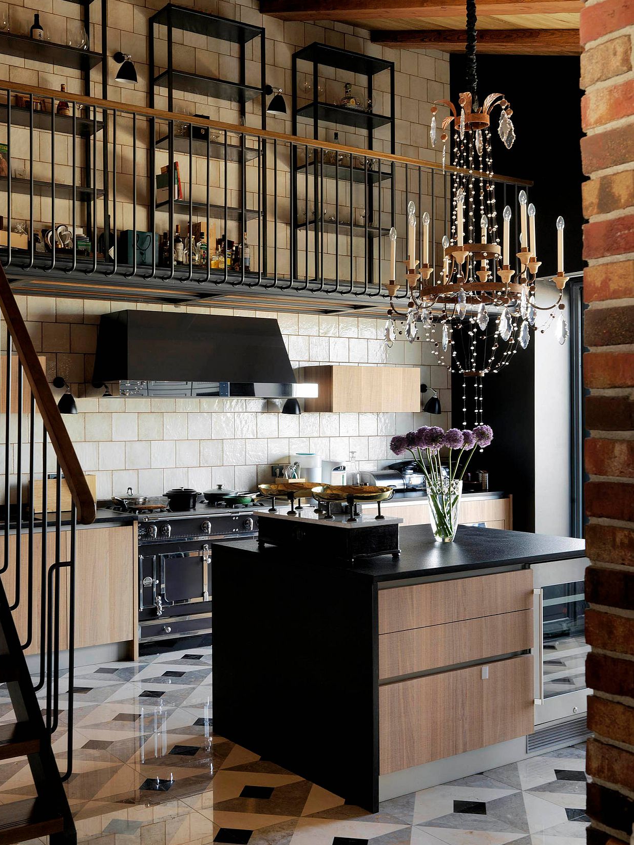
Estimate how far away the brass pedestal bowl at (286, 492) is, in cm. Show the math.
Edge pixels: (258, 487), (320, 486)
Real size ≈ 28.6 cm
Size in pixels = √((320 − 258)² + (487 − 486)²) = 62 px
Focal length ≈ 890 px
Depth = focal length × real size / size in pixels = 890 × 28.6 / 62 = 410.5 cm
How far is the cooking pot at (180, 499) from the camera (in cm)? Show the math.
Edge pixels: (164, 495), (202, 493)
Real size ≈ 26.5 cm
Size in pixels = √((202 − 164)² + (495 − 493)²) = 38 px
Depth = focal length × real size / size in pixels = 890 × 26.5 / 38 = 620.7 cm
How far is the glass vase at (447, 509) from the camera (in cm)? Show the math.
Edge pixels: (445, 477), (441, 542)
Real size ≈ 32.9 cm
Size in pixels = √((445 − 441)² + (542 − 477)²) = 65 px
Depth = focal length × real size / size in pixels = 890 × 32.9 / 65 = 450.5 cm
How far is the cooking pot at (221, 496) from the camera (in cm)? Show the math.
Edge pixels: (206, 503), (233, 489)
Real size ≈ 22.4 cm
Size in pixels = √((233 − 206)² + (503 − 489)²) = 30 px
Depth = focal length × real size / size in pixels = 890 × 22.4 / 30 = 664.5 cm
